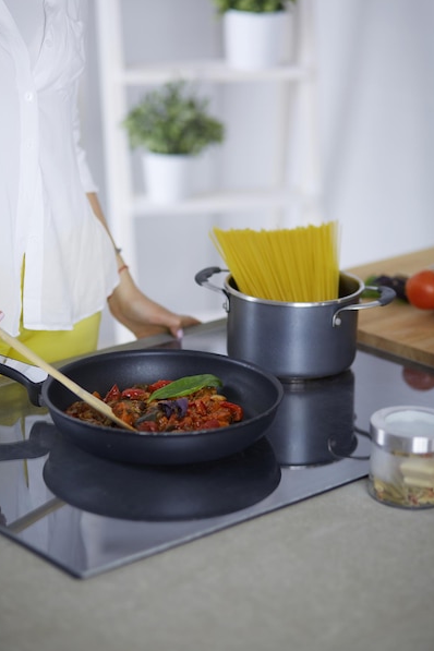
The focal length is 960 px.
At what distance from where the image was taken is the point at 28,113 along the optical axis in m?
1.50

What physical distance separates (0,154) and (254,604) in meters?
0.89

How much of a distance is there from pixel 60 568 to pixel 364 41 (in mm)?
2800

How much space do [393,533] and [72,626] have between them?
1.17ft

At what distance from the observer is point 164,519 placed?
101 centimetres

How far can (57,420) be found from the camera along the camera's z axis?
111 centimetres

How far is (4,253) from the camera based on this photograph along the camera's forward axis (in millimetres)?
1524

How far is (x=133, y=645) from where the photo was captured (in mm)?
833

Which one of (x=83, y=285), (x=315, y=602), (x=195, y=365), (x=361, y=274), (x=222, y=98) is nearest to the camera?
(x=315, y=602)

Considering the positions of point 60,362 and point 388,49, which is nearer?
point 60,362

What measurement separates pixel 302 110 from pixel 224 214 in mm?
806

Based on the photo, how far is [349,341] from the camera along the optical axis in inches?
55.3

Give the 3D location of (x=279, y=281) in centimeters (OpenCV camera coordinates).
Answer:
(9, -7, 145)

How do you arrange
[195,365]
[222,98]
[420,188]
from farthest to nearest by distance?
[222,98]
[420,188]
[195,365]

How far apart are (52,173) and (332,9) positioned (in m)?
2.26

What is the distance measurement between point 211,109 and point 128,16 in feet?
1.68

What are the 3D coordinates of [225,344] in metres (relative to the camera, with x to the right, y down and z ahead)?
(0.01, 0.03, 1.59)

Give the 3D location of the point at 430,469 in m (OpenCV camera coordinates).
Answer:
(0.24, 0.16, 1.06)

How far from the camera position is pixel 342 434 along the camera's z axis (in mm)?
1248

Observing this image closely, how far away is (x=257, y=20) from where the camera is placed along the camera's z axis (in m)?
3.24

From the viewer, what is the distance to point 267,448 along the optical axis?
3.89ft

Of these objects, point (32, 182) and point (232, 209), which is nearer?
point (32, 182)
